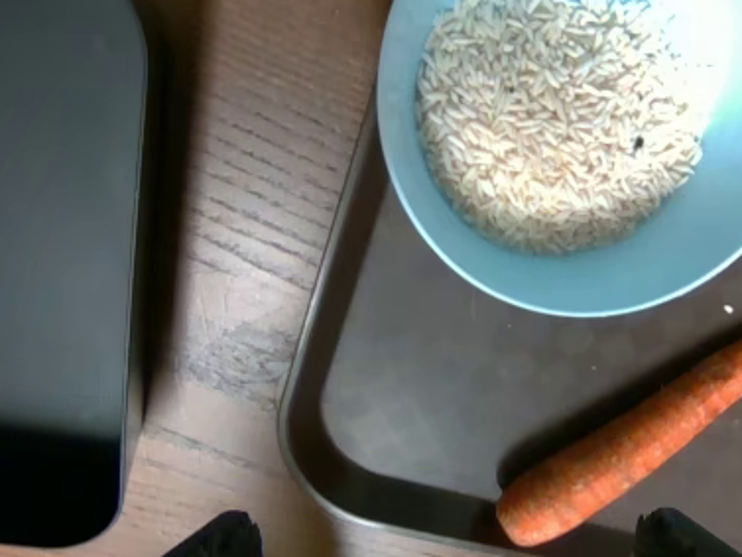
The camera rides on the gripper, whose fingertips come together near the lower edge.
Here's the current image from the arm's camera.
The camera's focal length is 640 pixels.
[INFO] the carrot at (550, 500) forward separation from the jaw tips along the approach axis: 117 millimeters
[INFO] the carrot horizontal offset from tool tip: 41 millimeters to the right
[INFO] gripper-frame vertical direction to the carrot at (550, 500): down
